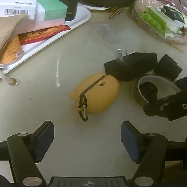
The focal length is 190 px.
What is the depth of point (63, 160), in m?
0.22
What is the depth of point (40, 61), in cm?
32.7
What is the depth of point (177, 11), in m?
0.54
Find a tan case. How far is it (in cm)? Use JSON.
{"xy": [98, 94], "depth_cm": 24.6}
